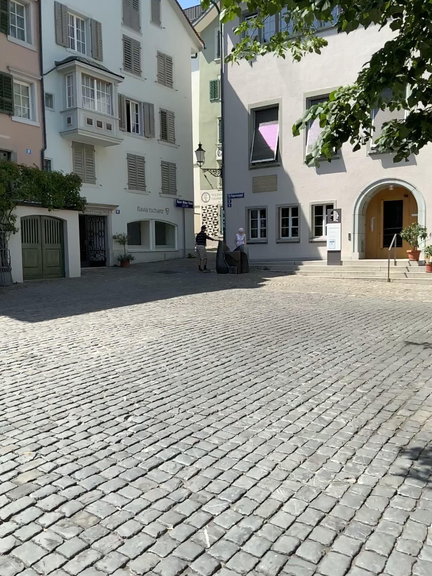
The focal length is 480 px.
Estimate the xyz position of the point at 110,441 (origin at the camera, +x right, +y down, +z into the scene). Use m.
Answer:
(-0.81, 1.17, 3.64)

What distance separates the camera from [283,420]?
394cm

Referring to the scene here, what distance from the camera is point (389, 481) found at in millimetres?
2918

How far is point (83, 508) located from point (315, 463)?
148cm

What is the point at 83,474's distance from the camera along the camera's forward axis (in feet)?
10.2

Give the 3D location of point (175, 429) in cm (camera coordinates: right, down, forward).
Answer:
(-33, 114, 383)

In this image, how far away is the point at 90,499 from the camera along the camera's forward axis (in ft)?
9.24

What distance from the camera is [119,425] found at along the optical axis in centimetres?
395

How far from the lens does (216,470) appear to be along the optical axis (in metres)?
3.12

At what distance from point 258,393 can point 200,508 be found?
2.01m

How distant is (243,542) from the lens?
7.84ft

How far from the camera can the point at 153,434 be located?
3760 mm

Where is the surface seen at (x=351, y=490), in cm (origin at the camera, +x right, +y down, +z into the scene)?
(79, 120, 283)

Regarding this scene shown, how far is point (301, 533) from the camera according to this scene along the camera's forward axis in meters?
2.46
